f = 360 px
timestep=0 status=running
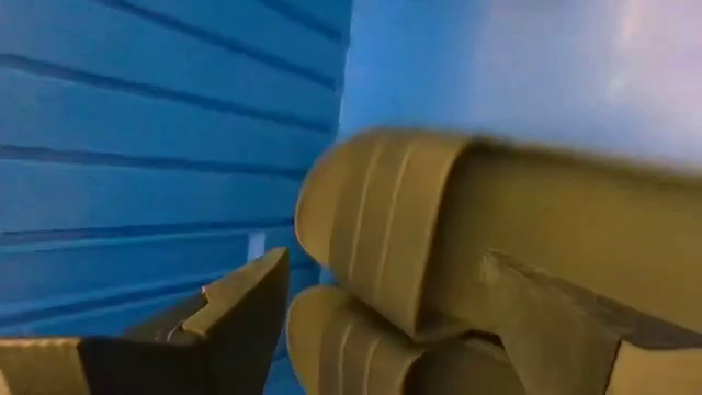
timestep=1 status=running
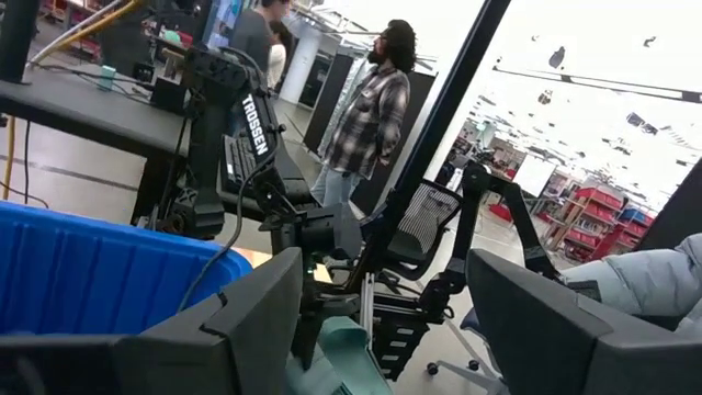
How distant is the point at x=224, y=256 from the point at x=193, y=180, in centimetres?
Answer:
21.8 centimeters
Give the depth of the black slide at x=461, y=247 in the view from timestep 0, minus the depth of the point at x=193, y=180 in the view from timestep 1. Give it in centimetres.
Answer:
-42.9 centimeters
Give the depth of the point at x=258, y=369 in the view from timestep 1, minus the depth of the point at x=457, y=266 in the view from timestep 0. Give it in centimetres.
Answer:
-8.9 centimeters
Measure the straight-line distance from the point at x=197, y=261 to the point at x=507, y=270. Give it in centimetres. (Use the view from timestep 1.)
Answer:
40.8 centimeters
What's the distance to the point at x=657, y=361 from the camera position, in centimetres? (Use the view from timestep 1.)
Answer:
4.7 centimeters
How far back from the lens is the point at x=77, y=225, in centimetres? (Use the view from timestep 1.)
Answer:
37.7 centimeters
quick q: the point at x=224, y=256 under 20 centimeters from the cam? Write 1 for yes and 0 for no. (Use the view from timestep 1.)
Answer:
0
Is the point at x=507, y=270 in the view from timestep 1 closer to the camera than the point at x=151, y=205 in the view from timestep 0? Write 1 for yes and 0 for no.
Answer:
1
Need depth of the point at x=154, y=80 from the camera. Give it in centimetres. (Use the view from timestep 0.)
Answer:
15.5 centimeters
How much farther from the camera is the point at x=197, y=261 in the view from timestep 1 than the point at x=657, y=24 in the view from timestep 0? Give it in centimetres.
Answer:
26.9 centimeters
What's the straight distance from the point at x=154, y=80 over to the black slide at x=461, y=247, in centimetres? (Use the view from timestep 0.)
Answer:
15.4 centimeters
